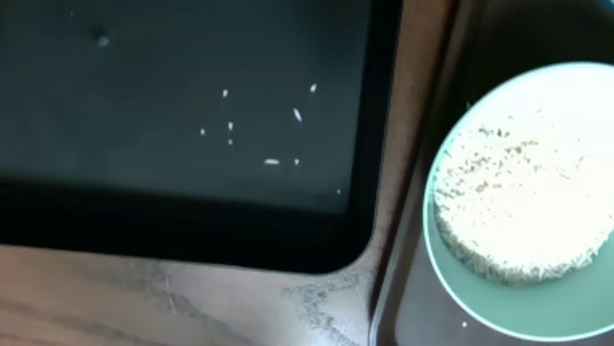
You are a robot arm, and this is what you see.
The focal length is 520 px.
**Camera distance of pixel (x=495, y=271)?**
Looking through the camera, pixel (x=495, y=271) is about 0.251 m away.

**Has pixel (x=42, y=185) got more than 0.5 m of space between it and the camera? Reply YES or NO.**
NO.

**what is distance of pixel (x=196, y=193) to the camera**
Pixel (x=196, y=193) appears at a camera distance of 0.264 m.

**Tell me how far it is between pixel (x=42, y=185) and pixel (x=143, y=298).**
The distance separating pixel (x=42, y=185) and pixel (x=143, y=298) is roughly 0.077 m.

